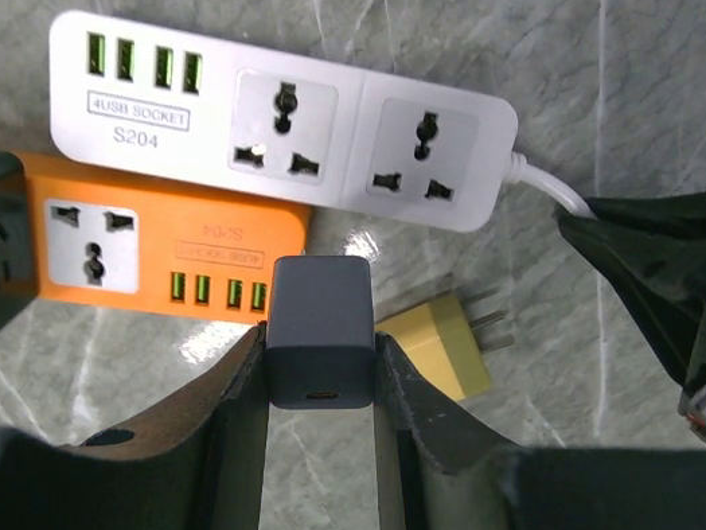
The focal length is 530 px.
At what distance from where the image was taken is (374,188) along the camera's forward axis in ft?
0.62

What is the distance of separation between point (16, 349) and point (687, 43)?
0.32 metres

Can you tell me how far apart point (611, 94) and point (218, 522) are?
0.21 m

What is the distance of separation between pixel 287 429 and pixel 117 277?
117 mm

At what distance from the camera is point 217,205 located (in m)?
0.19

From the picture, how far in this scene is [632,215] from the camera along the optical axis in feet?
0.61

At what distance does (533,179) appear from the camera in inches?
8.16

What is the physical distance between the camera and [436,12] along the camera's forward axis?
0.650ft

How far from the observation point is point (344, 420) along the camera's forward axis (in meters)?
0.26

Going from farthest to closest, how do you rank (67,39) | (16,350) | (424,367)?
(16,350)
(424,367)
(67,39)

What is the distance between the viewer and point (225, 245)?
19.6cm

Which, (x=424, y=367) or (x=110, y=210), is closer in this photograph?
(x=110, y=210)

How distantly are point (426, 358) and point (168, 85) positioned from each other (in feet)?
0.47

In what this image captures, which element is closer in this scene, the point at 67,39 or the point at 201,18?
the point at 67,39

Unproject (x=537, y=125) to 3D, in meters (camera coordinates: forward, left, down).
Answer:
(0.214, -0.074, -0.056)

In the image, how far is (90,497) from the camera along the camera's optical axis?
0.04m

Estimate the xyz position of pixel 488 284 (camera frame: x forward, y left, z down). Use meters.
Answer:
(0.239, -0.061, 0.009)

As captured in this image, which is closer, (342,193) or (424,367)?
(342,193)

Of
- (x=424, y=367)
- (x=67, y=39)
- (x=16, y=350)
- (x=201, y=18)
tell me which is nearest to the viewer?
(x=67, y=39)

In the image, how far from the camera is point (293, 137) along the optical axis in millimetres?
183

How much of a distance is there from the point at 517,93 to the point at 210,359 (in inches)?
7.03

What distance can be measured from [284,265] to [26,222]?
0.350 ft

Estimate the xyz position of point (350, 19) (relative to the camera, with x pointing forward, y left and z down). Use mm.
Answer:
(198, 1, -91)
